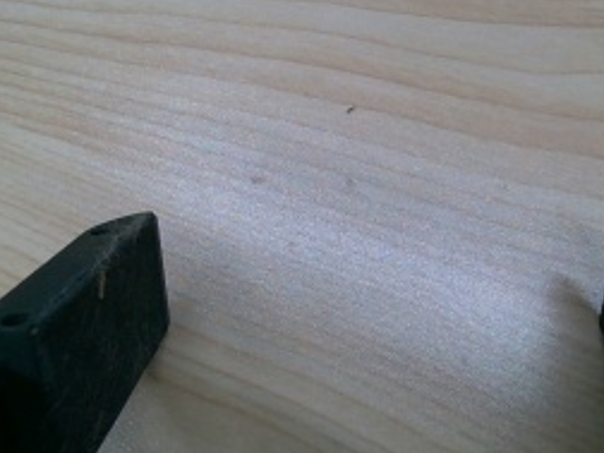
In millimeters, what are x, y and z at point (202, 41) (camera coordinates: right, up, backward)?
(-25, 47, -135)

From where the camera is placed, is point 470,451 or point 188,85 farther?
point 188,85

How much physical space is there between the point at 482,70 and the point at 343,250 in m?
0.059

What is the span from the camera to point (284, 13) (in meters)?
0.138

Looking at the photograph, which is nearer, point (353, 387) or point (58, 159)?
point (353, 387)

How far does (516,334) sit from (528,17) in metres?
0.086

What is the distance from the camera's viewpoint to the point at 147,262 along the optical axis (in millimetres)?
84

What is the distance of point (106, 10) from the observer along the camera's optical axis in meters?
0.141

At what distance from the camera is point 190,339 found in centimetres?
10.0

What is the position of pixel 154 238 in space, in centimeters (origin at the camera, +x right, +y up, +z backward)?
(-2.4, -0.2, -8.6)

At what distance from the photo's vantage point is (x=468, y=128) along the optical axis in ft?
0.386

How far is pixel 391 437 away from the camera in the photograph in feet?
0.295

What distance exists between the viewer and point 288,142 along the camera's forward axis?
0.119 meters

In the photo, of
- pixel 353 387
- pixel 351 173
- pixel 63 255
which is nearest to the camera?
pixel 63 255

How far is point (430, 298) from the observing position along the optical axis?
0.101 meters

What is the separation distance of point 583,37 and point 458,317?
84mm

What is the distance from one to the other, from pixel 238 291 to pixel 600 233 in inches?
2.97

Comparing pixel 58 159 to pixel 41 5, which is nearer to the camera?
pixel 58 159

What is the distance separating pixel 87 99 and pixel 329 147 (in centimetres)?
6.0

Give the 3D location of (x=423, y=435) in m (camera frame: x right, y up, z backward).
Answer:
(0.021, -0.036, -0.090)

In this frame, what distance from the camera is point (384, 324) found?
0.099m

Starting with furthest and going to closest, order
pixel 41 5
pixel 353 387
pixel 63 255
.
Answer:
pixel 41 5
pixel 353 387
pixel 63 255

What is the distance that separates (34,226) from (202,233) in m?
0.036
